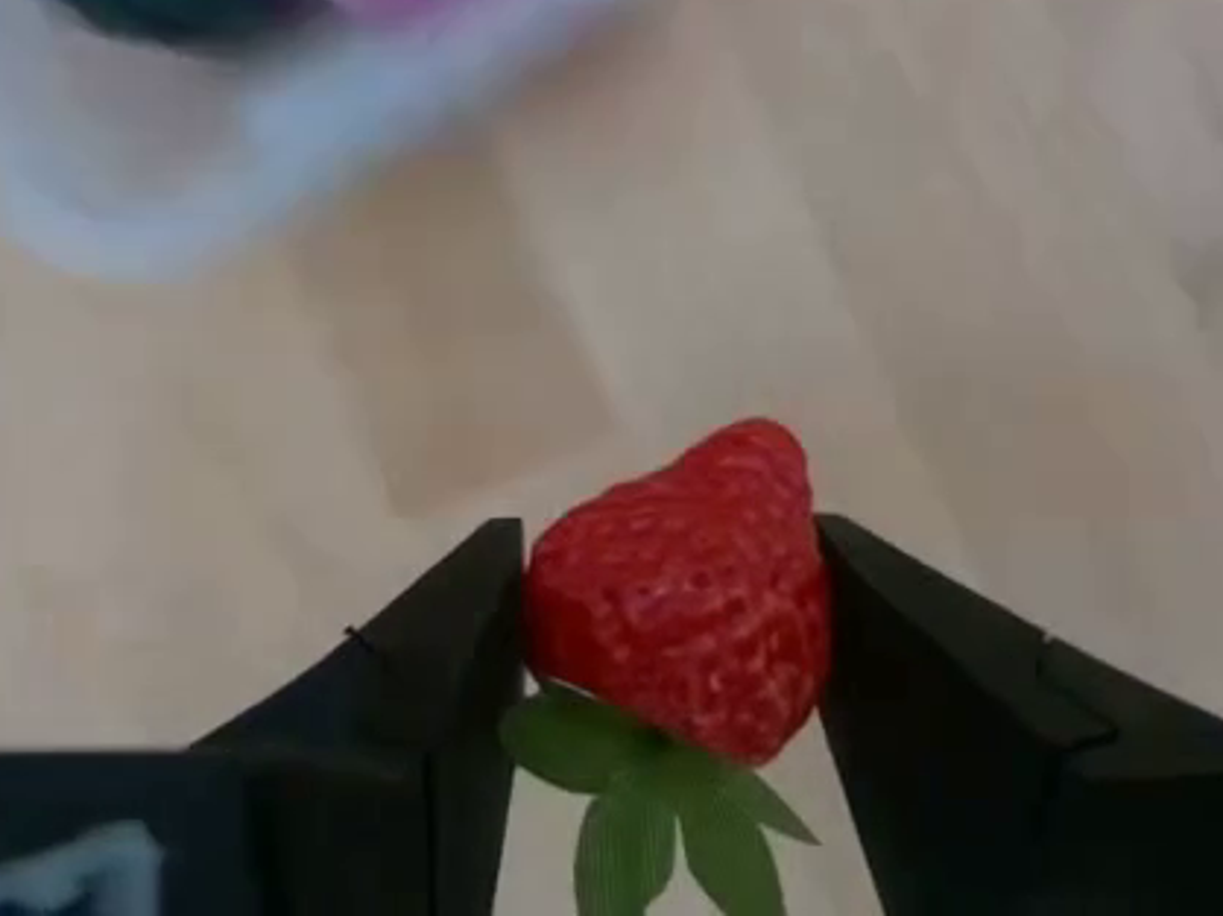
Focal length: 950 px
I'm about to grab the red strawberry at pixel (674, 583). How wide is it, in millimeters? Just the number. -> 26
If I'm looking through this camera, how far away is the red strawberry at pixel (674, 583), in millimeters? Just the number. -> 85
